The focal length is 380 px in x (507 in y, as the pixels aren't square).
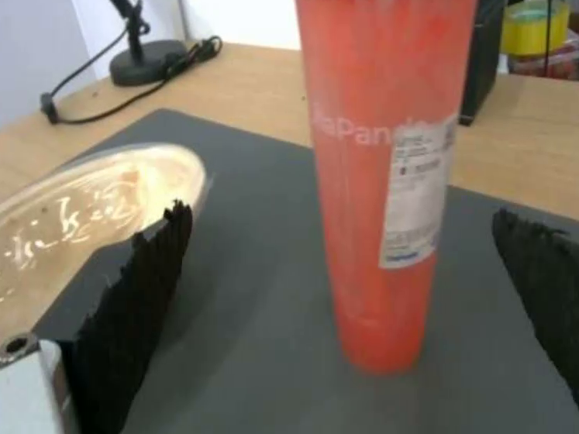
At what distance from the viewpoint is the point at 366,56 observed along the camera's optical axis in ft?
0.45

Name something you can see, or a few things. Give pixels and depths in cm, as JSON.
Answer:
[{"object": "cup", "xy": [378, 174], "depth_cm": 16.3}]

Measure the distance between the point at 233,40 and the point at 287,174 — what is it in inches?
19.86

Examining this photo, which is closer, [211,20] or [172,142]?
[172,142]

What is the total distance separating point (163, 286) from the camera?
108 mm

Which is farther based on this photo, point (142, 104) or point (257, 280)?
point (142, 104)

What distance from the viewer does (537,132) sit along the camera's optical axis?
0.41 metres

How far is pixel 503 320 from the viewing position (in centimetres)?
24.7

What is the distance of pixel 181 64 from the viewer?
2.309ft

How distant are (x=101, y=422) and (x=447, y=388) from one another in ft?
0.66

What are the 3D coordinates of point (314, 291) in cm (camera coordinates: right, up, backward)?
(1.9, -4.3, -29.5)

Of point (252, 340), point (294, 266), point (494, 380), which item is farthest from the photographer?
point (294, 266)

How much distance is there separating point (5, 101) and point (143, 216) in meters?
0.91

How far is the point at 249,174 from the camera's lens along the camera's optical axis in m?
0.42

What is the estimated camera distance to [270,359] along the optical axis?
0.26 meters

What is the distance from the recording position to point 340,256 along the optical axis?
0.20 metres

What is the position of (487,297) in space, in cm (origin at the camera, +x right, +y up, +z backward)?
(14.3, -4.4, -26.3)

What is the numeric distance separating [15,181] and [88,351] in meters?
0.52
